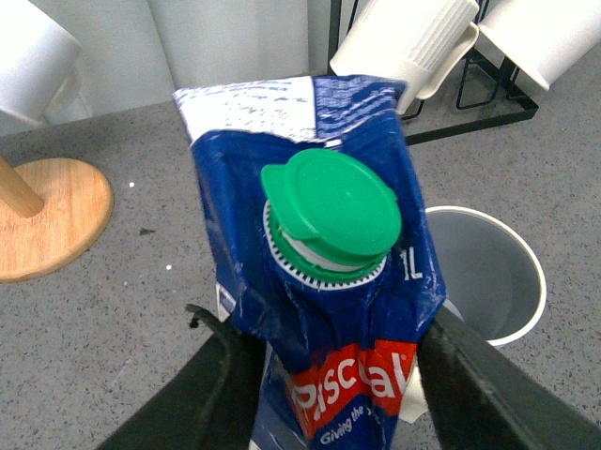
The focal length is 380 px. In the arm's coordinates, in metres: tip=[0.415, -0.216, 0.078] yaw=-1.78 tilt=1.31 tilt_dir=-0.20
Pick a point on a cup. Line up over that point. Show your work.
Cup: at (411, 42)
Where the gripper would land: (337, 298)
Offset right in the image: about 0.073 m
Offset up in the image: about 0.244 m
Image right, in the arm's axes = (cos(yaw), sin(yaw)) = (cos(-1.78), sin(-1.78)) = (-0.208, -0.978)
Image up, in the arm's axes = (-sin(yaw), cos(yaw)) = (0.978, -0.208)
Move = offset right * image right + offset up * image up = 0.073 * (-0.208, -0.978) + 0.244 * (0.978, -0.208) = (0.223, -0.122) m
New position = tip + move = (0.415, -0.216) + (0.223, -0.122) = (0.638, -0.338) m
Length of the move = sqrt(0.223^2 + (-0.122)^2) = 0.254 m
Lined up before the move (within 0.02 m)? 0.254 >= 0.02, so no
